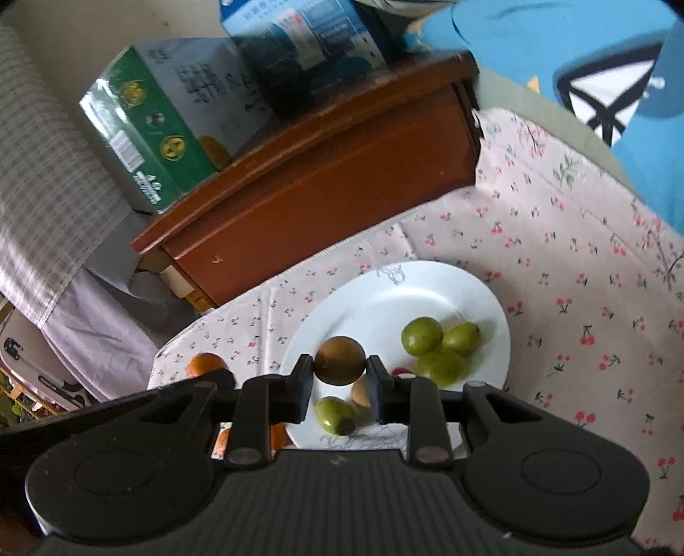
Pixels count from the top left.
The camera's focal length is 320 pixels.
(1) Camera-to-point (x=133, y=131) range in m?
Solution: around 0.279 m
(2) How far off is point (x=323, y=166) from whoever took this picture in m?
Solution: around 0.343 m
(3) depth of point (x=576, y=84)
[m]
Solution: around 0.132 m
